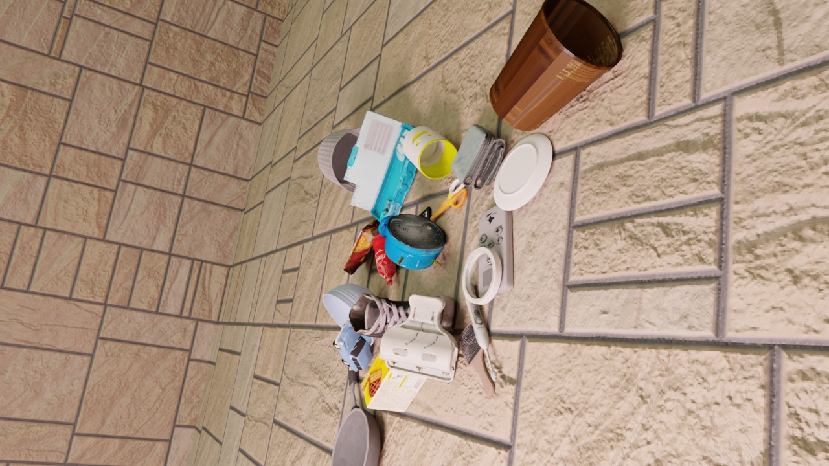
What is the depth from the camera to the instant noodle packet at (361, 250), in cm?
139.7
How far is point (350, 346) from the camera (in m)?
1.220
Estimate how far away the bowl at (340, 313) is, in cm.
128.4
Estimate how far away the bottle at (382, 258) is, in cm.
130.6
